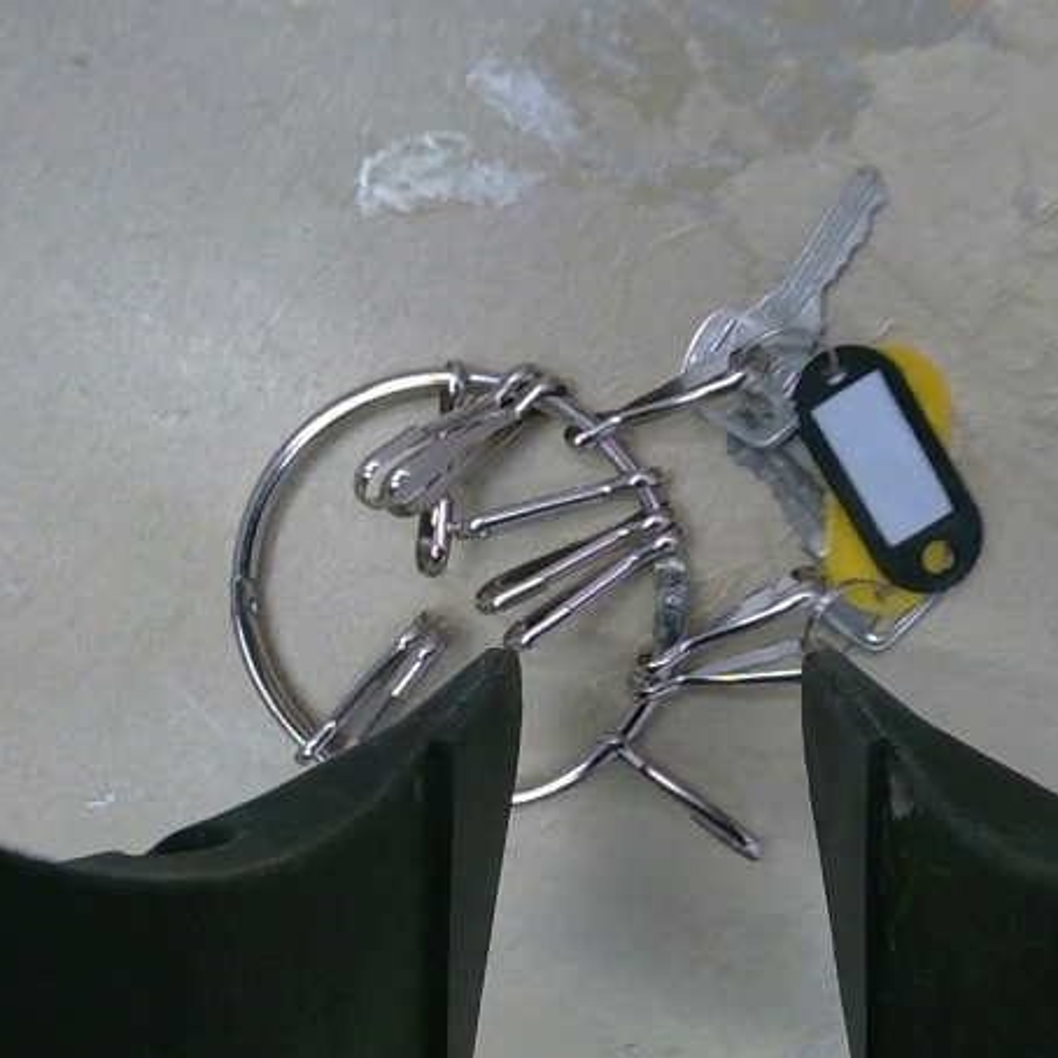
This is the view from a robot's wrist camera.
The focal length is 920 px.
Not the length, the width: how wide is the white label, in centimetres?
1.4 centimetres
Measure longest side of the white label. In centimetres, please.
3.0 centimetres
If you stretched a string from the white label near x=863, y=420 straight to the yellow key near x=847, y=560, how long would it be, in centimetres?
2.6 centimetres
